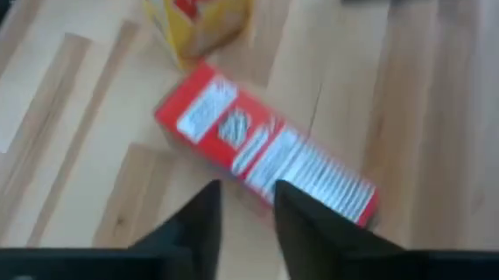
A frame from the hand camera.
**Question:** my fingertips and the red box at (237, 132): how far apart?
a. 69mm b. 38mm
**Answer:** a

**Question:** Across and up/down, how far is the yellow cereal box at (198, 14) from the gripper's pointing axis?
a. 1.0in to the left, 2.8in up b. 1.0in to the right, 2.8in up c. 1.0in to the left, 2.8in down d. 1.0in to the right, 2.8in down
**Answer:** a

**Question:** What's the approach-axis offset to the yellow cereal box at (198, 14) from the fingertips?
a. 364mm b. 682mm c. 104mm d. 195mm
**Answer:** c

